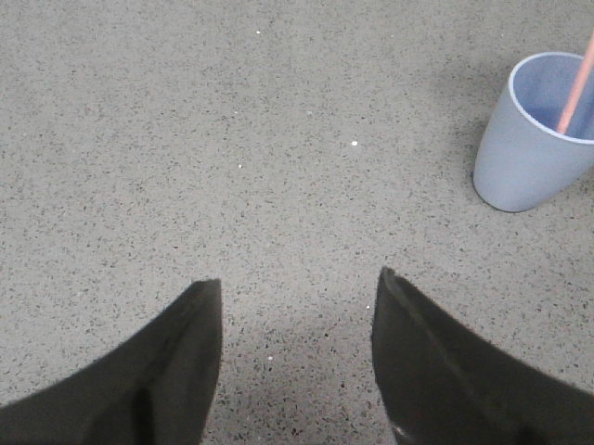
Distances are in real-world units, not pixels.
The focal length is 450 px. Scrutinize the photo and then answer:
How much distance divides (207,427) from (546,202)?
303 millimetres

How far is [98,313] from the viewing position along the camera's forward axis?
318 mm

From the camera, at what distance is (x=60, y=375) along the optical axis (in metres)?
0.297

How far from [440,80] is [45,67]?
1.246 ft

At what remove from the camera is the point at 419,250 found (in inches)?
13.61

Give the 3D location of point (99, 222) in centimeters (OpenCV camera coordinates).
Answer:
(-15.3, 1.6, 35.5)

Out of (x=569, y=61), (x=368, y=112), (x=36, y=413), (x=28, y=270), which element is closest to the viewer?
(x=36, y=413)

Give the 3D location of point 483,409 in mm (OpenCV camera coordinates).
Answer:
(27, 31, 67)

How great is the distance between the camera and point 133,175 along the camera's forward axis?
0.378 metres

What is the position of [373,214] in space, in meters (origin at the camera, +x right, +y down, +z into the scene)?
(0.060, 0.010, 0.362)

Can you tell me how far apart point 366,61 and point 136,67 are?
224mm

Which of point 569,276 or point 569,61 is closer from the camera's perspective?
point 569,61

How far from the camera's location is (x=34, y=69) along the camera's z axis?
43.9 centimetres

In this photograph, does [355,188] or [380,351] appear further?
[355,188]

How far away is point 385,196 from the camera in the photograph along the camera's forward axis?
37.1 centimetres

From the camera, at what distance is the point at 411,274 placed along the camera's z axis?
0.336 metres

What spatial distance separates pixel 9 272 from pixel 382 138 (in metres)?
0.311

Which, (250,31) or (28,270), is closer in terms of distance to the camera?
(28,270)

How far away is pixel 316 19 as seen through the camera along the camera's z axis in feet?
1.590

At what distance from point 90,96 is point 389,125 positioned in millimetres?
275

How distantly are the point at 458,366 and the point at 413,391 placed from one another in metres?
0.019

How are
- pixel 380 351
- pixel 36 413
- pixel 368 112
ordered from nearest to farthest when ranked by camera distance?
pixel 36 413, pixel 380 351, pixel 368 112

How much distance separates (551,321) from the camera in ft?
1.049
